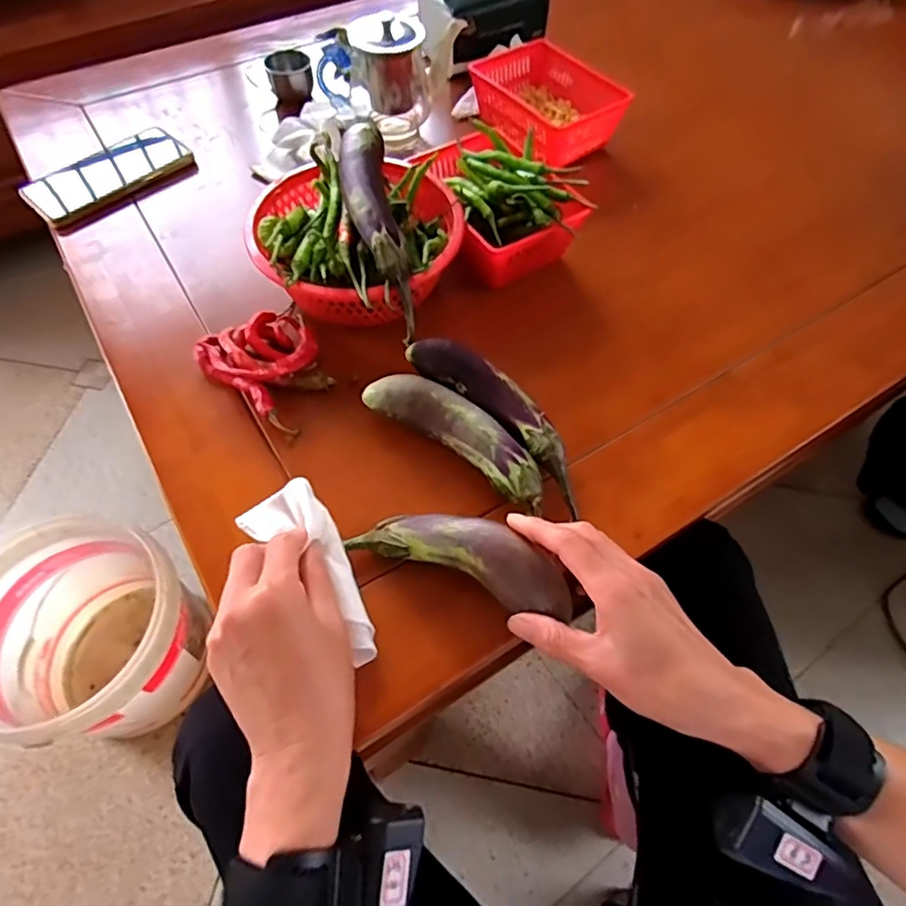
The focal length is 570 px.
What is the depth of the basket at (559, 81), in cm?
65.3
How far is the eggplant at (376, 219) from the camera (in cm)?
45.1
